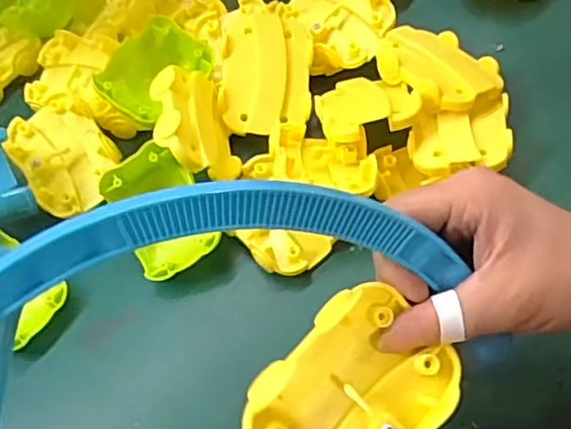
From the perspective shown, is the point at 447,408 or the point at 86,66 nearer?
the point at 447,408

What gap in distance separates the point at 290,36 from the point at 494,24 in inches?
6.24

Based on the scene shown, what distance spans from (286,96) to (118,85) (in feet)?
0.370

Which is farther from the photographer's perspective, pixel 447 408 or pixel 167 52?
pixel 167 52

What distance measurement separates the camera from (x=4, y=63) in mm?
497

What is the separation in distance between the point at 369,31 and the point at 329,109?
0.080 meters

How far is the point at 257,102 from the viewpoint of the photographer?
0.432 meters

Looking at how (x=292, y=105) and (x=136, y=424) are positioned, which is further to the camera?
(x=292, y=105)

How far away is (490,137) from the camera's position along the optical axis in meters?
0.393

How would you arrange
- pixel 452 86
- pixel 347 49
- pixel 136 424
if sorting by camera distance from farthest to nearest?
pixel 347 49
pixel 452 86
pixel 136 424

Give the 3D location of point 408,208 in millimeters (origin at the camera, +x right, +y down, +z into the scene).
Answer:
(50, -2, 250)

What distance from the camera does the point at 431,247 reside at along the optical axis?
24.6 centimetres

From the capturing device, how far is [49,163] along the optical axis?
0.432 m

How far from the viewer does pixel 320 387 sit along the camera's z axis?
0.250m

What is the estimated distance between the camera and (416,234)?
0.239 m

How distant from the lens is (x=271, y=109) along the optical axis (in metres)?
0.429

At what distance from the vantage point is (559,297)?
0.784 feet

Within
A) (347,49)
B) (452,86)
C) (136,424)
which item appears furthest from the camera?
(347,49)

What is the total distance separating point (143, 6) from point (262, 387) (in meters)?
0.339

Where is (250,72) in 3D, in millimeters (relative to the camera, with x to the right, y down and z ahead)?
(-24, -97, 436)

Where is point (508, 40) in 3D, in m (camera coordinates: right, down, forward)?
(0.167, -0.129, 0.466)

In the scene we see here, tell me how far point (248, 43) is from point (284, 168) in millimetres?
116

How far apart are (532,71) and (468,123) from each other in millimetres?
86
